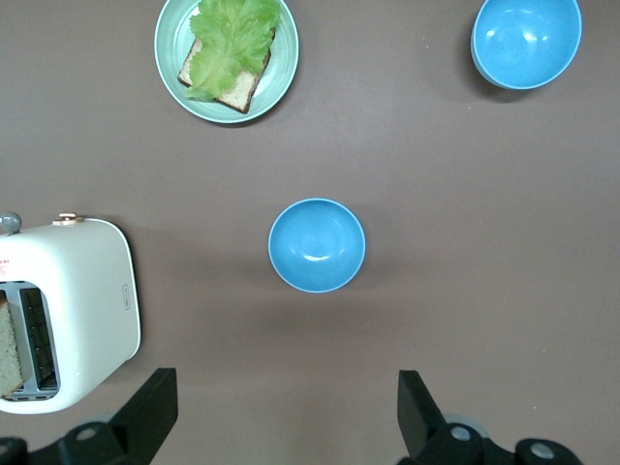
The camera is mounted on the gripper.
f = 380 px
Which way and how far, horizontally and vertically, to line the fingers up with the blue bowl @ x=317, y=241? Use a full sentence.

To center the blue bowl @ x=317, y=241 on the tool axis, the gripper moves 0.016 m right and 0.020 m up.

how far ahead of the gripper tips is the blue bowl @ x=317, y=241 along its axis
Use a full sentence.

Depth-wise, along the approach, the blue bowl @ x=317, y=241 lies in front of the fingers by 0.398 m.

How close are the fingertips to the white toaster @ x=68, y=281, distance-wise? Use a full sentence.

The white toaster @ x=68, y=281 lies roughly 0.381 m from the fingertips.

